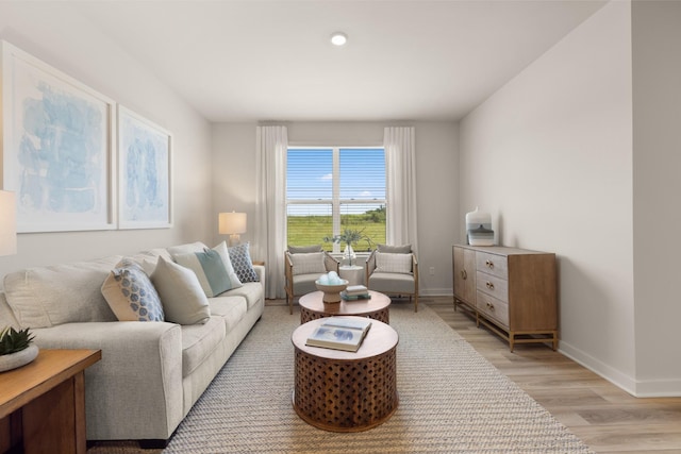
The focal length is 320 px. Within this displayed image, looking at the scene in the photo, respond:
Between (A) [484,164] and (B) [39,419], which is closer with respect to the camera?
(B) [39,419]

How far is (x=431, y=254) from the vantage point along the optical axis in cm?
485

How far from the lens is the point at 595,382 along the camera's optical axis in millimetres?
2205

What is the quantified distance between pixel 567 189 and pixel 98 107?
3772 mm

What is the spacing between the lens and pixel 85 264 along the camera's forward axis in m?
1.98

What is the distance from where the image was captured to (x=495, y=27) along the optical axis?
97.7 inches

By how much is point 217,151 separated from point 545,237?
4.37 metres

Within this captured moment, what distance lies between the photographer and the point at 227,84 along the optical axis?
3.45 m

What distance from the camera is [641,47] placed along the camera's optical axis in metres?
2.05

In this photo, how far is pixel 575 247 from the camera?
2.54m

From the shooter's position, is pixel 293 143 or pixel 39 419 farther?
pixel 293 143

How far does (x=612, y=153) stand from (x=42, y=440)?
3.61 metres

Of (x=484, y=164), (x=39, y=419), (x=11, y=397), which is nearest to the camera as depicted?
(x=11, y=397)

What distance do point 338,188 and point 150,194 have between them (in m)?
2.59

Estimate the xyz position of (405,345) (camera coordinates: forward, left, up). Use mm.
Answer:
(2900, -601, -1085)

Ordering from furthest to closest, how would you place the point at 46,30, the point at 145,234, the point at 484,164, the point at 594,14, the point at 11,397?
the point at 484,164, the point at 145,234, the point at 594,14, the point at 46,30, the point at 11,397

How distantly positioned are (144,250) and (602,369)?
3936 millimetres

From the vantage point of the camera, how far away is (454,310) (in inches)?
157

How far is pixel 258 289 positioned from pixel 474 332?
228 centimetres

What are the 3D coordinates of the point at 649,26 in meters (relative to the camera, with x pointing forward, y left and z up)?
(2.05, -2.01, 1.31)

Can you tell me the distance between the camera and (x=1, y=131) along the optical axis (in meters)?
1.71

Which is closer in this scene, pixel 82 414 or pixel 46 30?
pixel 82 414

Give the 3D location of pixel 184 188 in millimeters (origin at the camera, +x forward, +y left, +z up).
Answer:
(3918, 1934, 475)
